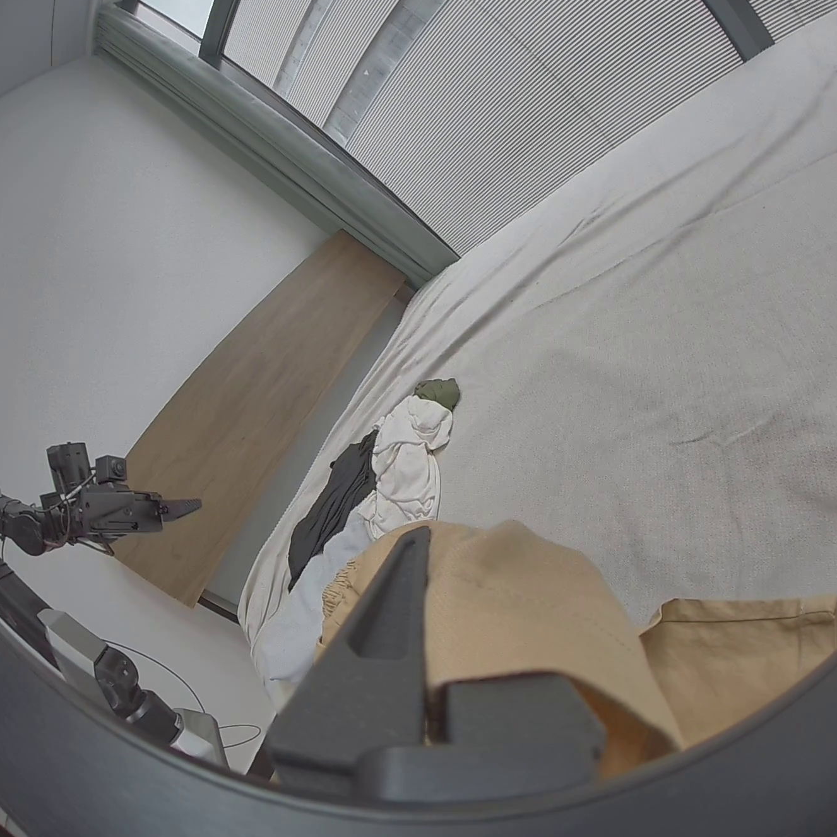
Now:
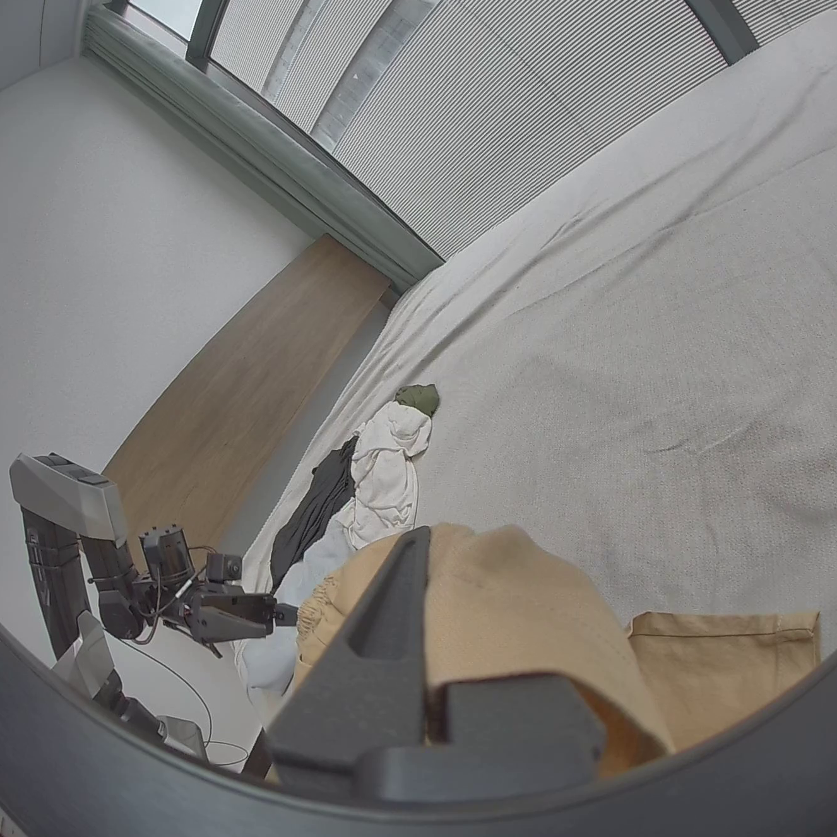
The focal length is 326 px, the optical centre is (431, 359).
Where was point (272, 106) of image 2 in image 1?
[285, 102]
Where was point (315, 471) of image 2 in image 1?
[334, 465]
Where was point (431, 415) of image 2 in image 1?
[452, 408]
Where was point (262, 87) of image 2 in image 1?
[274, 84]
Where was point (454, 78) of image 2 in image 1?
[469, 74]
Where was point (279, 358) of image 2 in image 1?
[296, 353]
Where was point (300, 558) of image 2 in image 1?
[320, 551]
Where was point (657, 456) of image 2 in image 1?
[682, 447]
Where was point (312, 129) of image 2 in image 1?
[324, 125]
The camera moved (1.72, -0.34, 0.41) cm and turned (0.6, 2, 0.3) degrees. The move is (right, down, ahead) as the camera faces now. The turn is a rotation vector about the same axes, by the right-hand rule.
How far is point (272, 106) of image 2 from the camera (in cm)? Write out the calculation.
Match in image 1: (285, 102)
Lens distortion: too large to triangulate
Depth by eye ≈ 116.5 cm
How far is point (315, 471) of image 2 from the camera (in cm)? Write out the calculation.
Match in image 1: (334, 465)
Lens distortion: small
Without the rotation = (334, 465) rotated by (-0.6, -2, -0.3) degrees = (322, 471)
Disparity in x = 322 − 315 = 7 px, too small to triangulate
Depth by eye ≈ 73.1 cm
